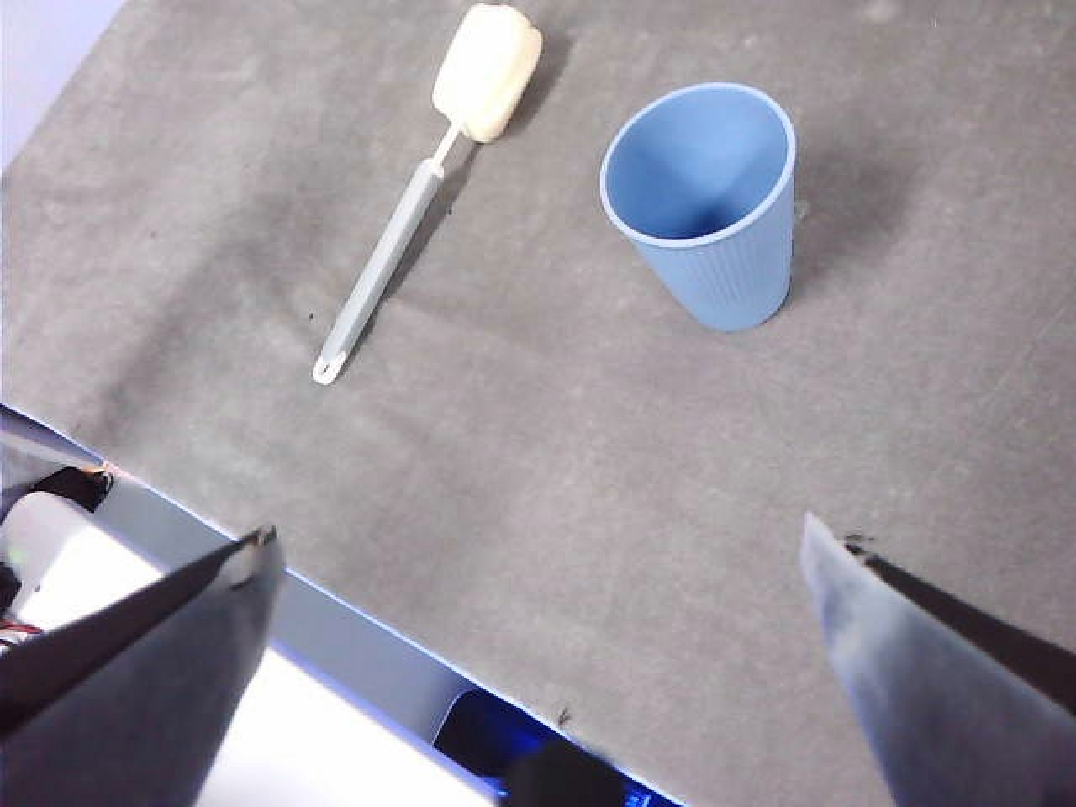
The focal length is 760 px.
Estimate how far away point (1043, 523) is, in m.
0.32
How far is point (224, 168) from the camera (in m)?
0.62
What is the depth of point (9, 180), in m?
0.75
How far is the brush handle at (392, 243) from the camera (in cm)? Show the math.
Actual size ≈ 16.7 cm
Edge pixels: (319, 382), (436, 161)
Size in the image = √((436 - 319)² + (382 - 161)²) = 250 px
Distance from the camera = focal length × actual size / size in the image = 760 × 16.7 / 250 = 50.8 cm
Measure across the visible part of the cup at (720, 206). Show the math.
Actual size ≈ 7.7 cm
Edge pixels: (605, 203), (793, 208)
Size in the image = √((793 - 605)² + (208 - 203)²) = 188 px
